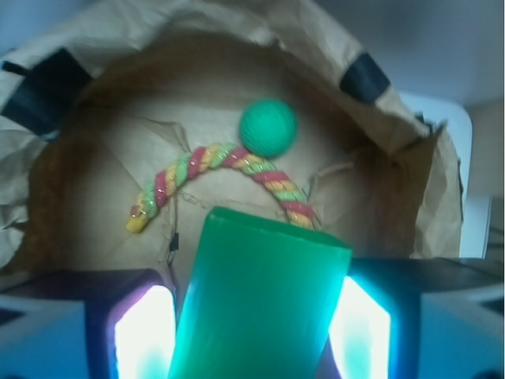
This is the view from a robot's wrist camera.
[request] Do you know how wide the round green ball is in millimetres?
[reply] 40
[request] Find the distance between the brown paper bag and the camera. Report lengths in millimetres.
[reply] 123
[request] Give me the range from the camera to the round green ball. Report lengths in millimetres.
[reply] 176
